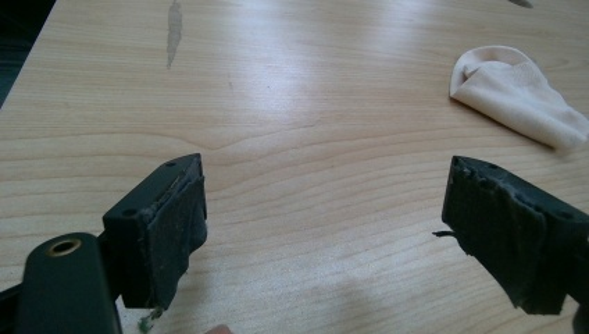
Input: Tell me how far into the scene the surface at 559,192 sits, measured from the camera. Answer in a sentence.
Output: The distance between the camera and the surface at 559,192 comes out to 17.8 cm.
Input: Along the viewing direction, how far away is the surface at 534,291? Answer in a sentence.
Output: From where the picture was taken, the surface at 534,291 is about 6.7 cm away.
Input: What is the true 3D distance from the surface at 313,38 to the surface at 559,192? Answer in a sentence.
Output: A string stretched from the surface at 313,38 to the surface at 559,192 would measure 19.4 cm.
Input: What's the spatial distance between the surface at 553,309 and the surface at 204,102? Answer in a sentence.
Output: Measured in 3D, the distance from the surface at 553,309 to the surface at 204,102 is 16.0 cm.
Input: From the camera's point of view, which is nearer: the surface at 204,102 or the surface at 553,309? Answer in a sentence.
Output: Checking the surface at 204,102 against the surface at 553,309, the one with less depth is the surface at 553,309.
